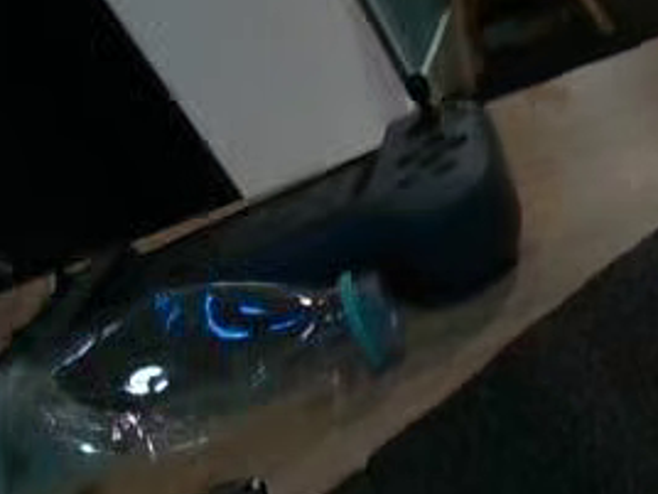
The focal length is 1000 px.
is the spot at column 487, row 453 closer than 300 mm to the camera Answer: yes
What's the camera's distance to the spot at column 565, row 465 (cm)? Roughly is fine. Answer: 17 cm.
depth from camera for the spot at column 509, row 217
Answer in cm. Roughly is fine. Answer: It's 30 cm away.
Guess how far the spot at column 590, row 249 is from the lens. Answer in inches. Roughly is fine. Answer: Depth: 11 in.
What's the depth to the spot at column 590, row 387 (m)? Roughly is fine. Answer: The camera is 0.18 m from the spot at column 590, row 387.
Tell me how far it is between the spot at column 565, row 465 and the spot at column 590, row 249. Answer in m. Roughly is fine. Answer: The distance is about 0.12 m.
